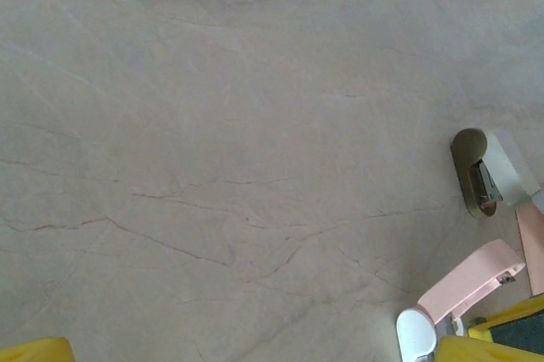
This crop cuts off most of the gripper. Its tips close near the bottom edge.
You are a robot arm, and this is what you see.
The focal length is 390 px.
Distance from the fingertips to the pink stapler at [493, 266]: 155 millimeters.
